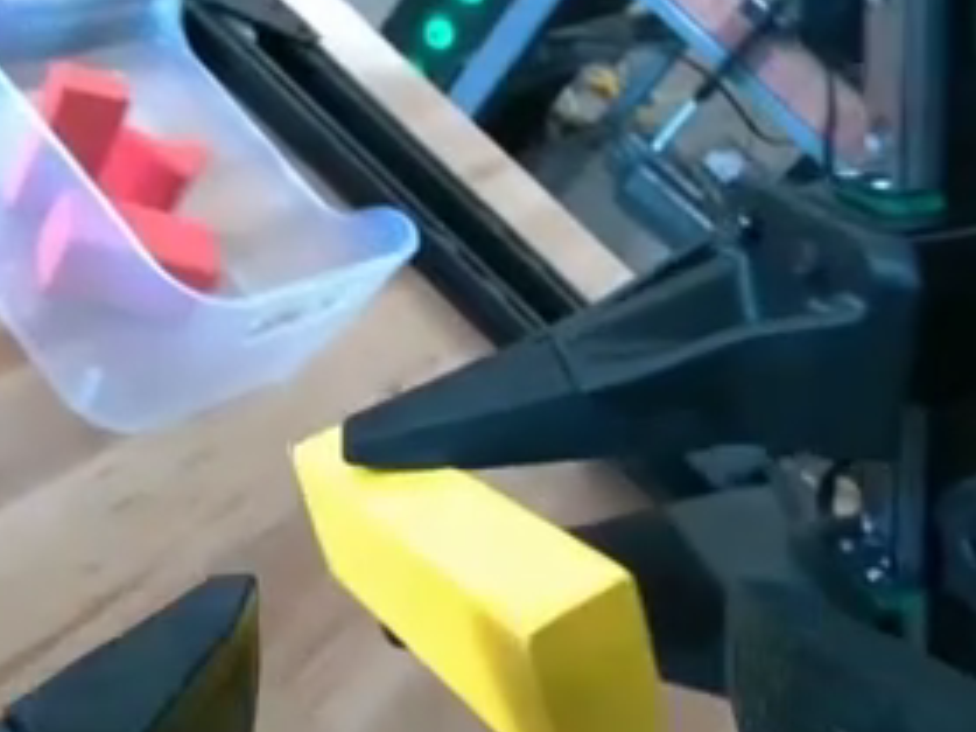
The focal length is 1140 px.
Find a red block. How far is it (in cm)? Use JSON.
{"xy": [148, 169], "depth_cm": 46.4}
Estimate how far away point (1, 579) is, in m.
0.346
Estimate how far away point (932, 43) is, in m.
0.166
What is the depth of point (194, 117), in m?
0.501
